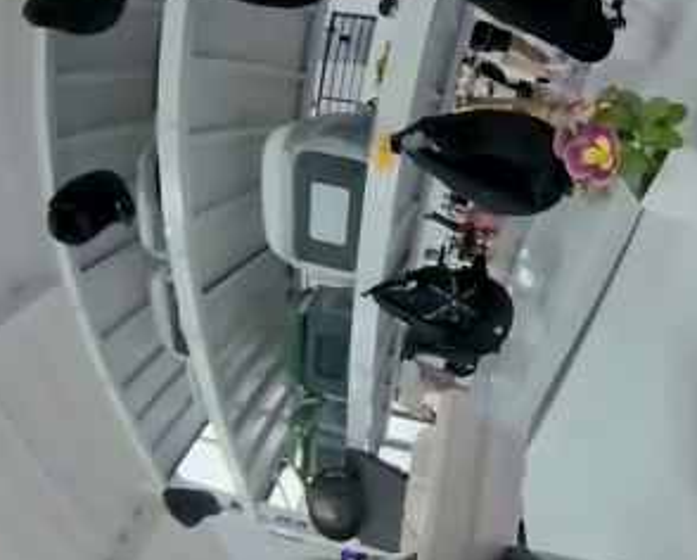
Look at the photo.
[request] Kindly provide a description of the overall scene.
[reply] The scene is a bright, pale interior viewed sideways through a distorting lens, with slatted shelves on the left and a smooth light surface on the right. Grey and white bins rest on the shelving, and several black caps appear around it. A purplish-pink flower with a yellow centre and green leaves is at the upper right, and blurred clutter is visible beyond the shelves.
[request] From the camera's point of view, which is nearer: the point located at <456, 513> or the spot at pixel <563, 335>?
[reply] the point located at <456, 513>
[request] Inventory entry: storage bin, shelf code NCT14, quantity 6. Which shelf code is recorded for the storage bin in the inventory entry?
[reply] The recorded shelf code is NCT14.
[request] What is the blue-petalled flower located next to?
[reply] Green leaves; its petals are purplish-pink, not blue.
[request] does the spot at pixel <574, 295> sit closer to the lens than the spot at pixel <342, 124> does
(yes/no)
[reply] yes
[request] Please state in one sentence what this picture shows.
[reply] The picture shows a sideways view of pale shelving with several black caps, storage bins, and a flower with green leaves.
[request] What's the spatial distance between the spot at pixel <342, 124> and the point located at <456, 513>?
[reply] about 74.0 centimetres
